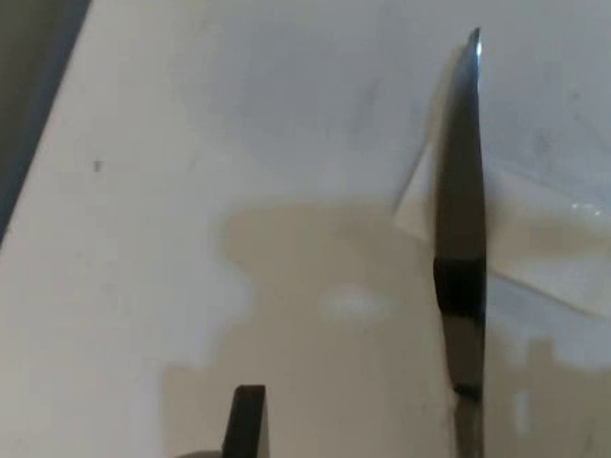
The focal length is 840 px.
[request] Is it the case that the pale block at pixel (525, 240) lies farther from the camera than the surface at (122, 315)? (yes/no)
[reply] no
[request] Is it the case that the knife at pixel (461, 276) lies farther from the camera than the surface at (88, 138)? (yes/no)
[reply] no
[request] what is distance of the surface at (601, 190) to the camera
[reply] 27.5 cm
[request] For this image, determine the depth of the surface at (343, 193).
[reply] 29.6 cm
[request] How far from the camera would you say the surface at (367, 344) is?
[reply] 29.4 cm
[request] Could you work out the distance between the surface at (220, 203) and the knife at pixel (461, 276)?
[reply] 9.2 cm
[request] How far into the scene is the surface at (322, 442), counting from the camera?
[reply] 29.7 cm
